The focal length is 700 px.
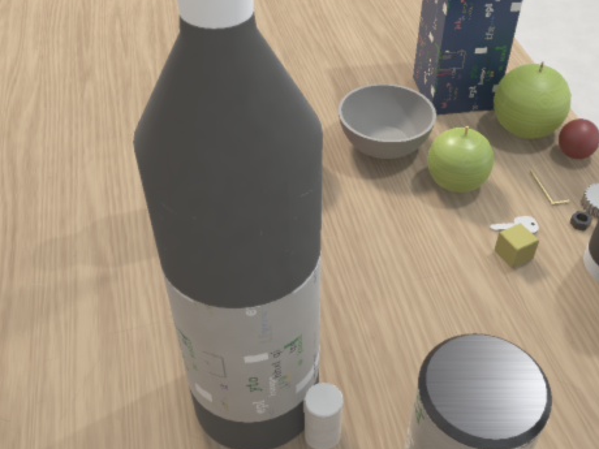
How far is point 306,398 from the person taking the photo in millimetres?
442

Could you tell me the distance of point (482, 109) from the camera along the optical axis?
28.92 inches

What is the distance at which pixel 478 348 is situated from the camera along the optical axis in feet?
1.282

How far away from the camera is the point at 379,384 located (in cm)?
50.1

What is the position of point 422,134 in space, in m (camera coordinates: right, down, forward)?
(0.115, -0.084, 0.643)

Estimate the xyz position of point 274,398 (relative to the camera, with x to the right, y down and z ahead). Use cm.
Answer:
(-1.5, 10.6, 42.4)

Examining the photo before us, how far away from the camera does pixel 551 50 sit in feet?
7.857

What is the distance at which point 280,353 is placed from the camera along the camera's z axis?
394 millimetres

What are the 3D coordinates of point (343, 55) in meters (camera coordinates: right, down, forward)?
(0.052, -0.197, 0.814)

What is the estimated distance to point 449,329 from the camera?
1.753 ft

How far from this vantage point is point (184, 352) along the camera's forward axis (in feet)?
1.372

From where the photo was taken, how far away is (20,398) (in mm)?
500
